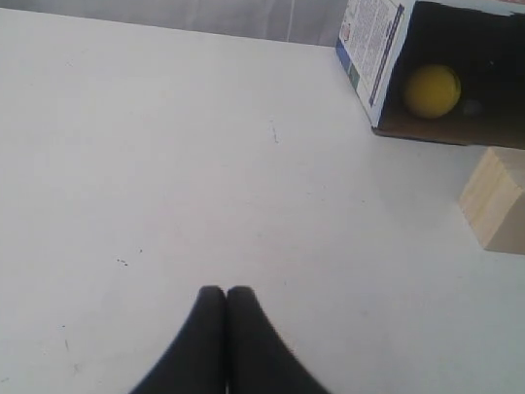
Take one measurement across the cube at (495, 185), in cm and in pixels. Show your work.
Real span ~ 8.1 cm
Edge pixels: (495, 148), (495, 251)
Span in pixels = 251 - 148 = 103 px
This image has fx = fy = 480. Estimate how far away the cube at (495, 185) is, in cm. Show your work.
Depth = focal length * real span / span in pixels = 480 * 8.1 / 103 = 37.7 cm
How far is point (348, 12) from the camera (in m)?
0.597
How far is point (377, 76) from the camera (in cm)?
48.6
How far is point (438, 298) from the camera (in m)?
0.329
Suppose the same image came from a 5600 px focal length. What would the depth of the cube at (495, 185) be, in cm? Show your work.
Depth = focal length * real span / span in pixels = 5600 * 8.1 / 103 = 440.4 cm
